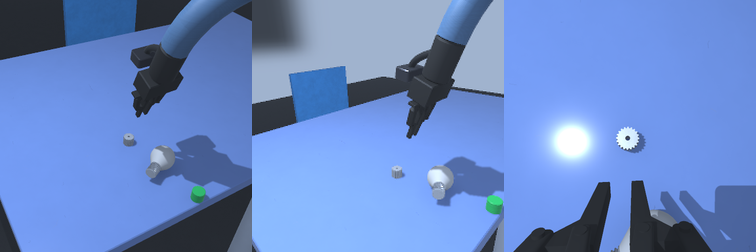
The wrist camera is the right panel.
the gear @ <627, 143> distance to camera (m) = 0.219
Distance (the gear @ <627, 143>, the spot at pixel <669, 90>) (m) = 0.092
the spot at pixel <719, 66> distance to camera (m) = 0.258
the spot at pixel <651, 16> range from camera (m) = 0.274
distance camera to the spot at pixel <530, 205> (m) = 0.229
